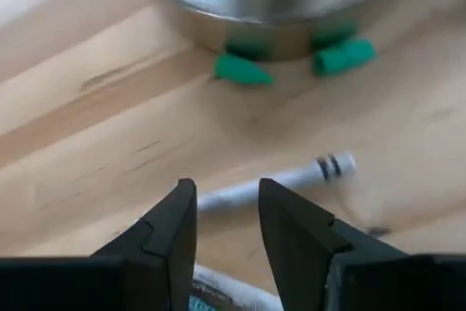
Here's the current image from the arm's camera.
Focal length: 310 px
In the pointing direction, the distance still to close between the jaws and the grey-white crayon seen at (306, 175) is 1.5 cm.
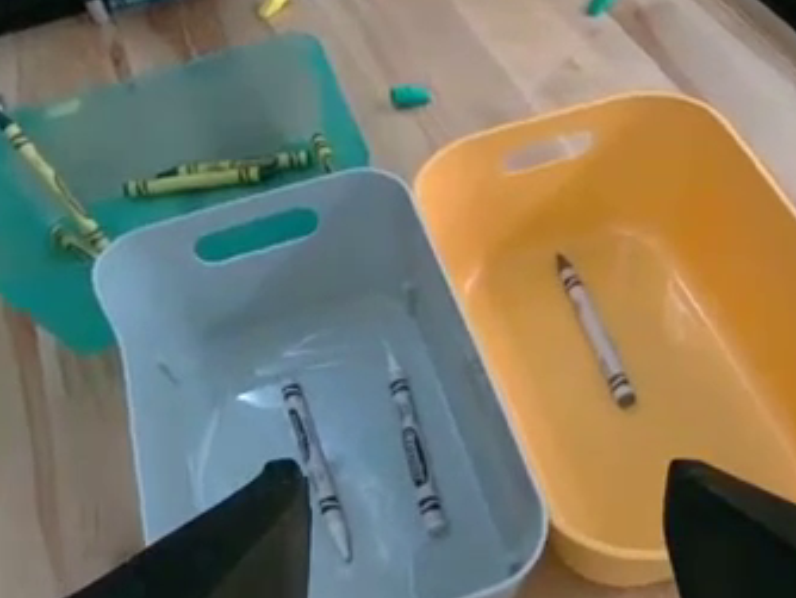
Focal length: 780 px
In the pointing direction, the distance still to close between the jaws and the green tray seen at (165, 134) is 36.4 cm.
